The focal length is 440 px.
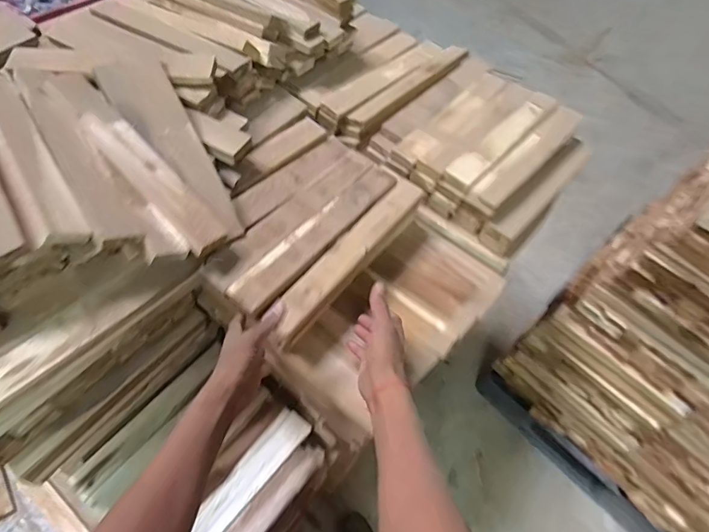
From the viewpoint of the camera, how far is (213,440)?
462 mm

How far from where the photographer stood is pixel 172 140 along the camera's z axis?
0.663 metres

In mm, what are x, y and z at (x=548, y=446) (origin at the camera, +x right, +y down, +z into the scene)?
(594, 560, 1414)

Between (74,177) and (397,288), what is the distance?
1.726 feet

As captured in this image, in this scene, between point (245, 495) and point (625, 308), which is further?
point (625, 308)

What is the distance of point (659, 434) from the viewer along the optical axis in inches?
45.21

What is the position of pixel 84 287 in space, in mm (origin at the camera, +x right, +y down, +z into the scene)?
(-392, 31, 597)

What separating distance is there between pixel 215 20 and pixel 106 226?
1.892 ft

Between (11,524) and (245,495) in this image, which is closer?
(245,495)

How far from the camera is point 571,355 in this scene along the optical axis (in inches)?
48.58

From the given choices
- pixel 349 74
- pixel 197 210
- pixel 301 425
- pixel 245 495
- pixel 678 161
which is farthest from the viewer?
pixel 678 161

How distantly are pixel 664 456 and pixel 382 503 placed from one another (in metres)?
1.082

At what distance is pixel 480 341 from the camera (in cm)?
163.0

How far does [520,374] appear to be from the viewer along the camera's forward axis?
1.367 metres

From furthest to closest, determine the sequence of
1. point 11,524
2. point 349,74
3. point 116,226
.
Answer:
point 11,524
point 349,74
point 116,226

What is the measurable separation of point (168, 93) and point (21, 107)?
21.3 centimetres

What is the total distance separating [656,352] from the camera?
41.98 inches

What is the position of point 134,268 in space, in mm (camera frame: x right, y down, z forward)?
(-326, 3, 617)

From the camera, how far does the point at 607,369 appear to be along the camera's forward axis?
1.181 m

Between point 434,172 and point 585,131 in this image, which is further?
point 585,131

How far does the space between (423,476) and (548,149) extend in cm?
68.3

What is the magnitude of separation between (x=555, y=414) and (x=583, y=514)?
0.325 meters

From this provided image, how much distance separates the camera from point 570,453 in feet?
4.497
